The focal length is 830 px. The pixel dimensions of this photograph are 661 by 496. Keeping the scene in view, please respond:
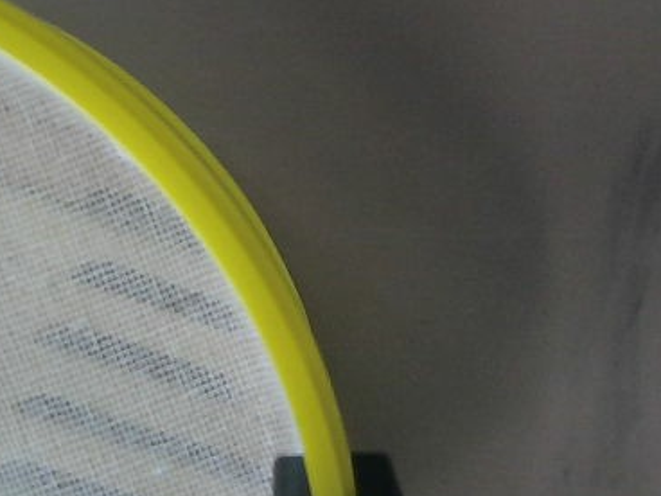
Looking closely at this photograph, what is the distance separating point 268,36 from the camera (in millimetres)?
243

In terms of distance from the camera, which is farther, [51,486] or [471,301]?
[471,301]

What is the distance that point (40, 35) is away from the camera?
0.402ft

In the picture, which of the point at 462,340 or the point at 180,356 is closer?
the point at 180,356

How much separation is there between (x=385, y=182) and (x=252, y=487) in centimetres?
11.4

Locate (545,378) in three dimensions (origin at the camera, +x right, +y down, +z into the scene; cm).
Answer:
(6.3, 3.8, 25.3)

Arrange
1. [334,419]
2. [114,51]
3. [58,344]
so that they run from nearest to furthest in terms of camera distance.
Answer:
[334,419] < [58,344] < [114,51]

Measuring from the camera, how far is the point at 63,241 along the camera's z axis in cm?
15.5

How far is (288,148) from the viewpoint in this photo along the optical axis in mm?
246

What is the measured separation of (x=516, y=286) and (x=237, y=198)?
0.135m

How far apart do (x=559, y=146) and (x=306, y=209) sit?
7.6cm

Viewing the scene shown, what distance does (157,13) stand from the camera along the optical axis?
242mm

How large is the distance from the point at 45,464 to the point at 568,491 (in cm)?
15.9

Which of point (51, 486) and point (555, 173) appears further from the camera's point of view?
point (555, 173)

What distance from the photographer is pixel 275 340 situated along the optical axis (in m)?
0.134

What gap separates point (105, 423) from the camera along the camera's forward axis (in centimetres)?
16.2

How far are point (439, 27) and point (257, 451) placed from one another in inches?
5.58

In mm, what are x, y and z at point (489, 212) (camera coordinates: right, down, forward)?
(47, -10, 248)

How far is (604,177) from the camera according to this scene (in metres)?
0.248

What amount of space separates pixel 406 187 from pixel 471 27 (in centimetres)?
5.1

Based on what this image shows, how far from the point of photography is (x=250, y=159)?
0.246m

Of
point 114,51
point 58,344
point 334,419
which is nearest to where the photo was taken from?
point 334,419

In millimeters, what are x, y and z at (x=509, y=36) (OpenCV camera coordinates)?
(52, -62, 244)
